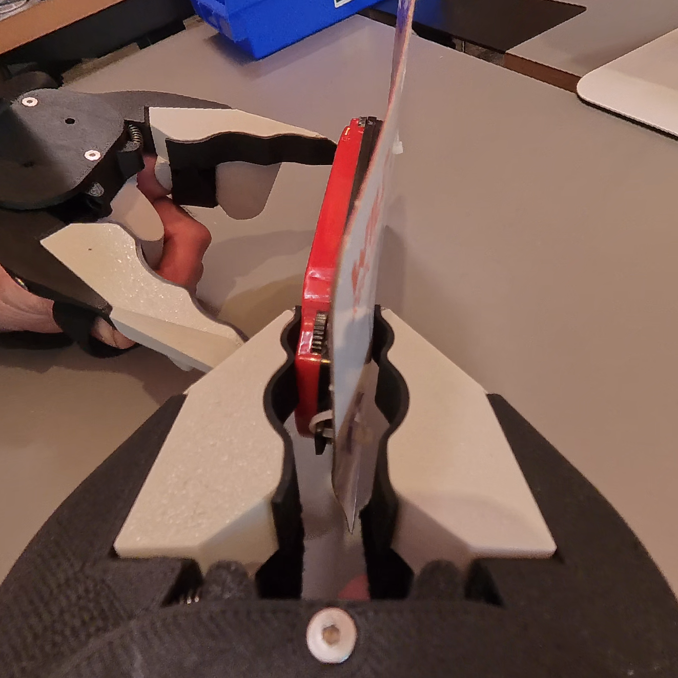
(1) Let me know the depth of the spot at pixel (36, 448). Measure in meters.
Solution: about 0.233 meters
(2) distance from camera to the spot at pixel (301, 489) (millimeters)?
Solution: about 182 millimeters
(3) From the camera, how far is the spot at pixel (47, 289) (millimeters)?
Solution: about 144 millimeters
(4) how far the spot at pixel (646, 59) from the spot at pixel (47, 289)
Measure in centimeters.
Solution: about 41.4 centimeters
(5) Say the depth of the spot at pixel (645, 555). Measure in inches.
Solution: about 2.4 inches
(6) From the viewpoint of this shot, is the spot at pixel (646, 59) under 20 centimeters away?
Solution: no
